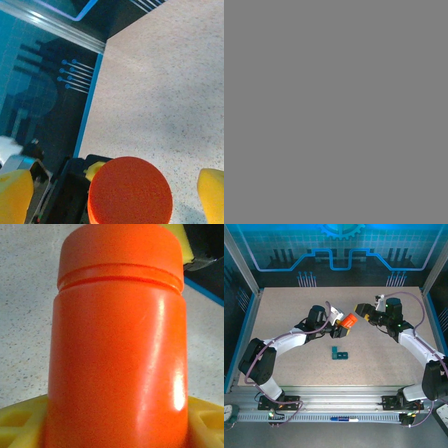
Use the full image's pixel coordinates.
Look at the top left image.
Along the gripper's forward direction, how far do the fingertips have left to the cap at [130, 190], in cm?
1.0 cm from the fingertips.
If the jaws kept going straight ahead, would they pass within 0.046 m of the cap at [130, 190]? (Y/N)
Y
